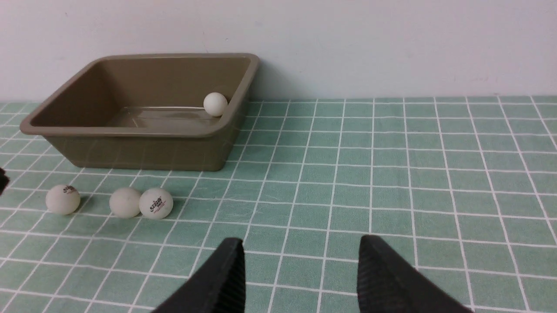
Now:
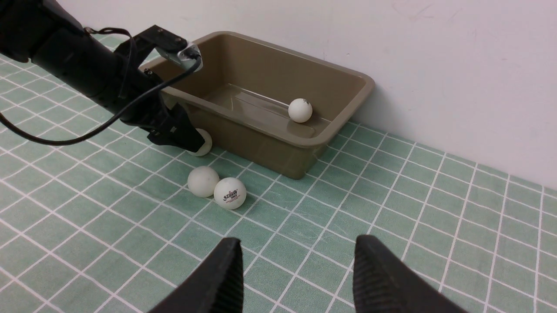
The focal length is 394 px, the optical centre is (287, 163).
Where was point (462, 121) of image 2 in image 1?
[347, 65]
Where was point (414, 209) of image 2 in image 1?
[331, 156]
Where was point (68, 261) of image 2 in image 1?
out of view
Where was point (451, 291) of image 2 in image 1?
[380, 211]
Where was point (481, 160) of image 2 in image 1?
[376, 94]
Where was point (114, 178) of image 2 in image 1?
[37, 232]
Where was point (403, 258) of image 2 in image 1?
[333, 200]
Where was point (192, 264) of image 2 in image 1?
[139, 280]
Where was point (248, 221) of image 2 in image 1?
[183, 223]
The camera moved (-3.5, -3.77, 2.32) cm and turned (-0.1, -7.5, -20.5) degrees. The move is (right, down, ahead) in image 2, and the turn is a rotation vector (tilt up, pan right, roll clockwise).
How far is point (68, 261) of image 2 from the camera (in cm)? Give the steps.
In image 1: out of view, so can't triangulate
Estimated depth ≈ 42.4 cm
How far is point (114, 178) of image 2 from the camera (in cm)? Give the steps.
In image 1: (37, 232)
Lens distortion: small
With the camera's turn undone = (37, 232) rotated by (0.1, 7.5, 20.5) degrees = (96, 150)
Parallax in y = 150 - 178 = -28 px
Pixels from centre = 150 - 163 = -13 px
Depth = (focal length × move down - pixels from centre × move ahead) / parallax = (394 × (-3.77) - (-13) × 2.32) / (-28) = (-1485.38 - (-30.16)) / (-28) = -1455.22 / (-28) = 52.0 cm
